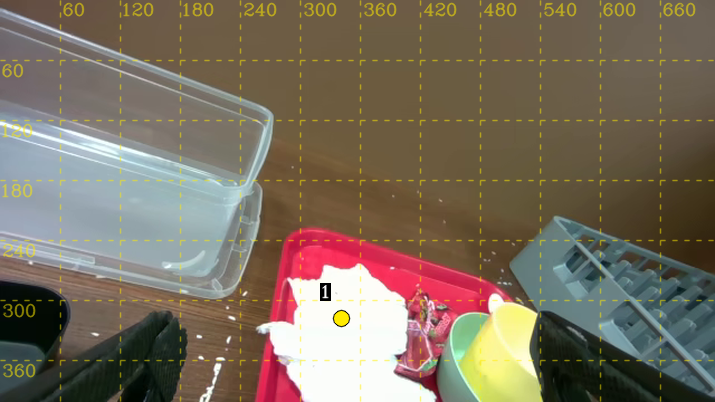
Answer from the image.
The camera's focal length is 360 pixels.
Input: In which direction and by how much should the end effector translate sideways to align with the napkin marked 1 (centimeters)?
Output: left: 1.4 cm
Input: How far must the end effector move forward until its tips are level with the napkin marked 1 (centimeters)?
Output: approximately 17.3 cm
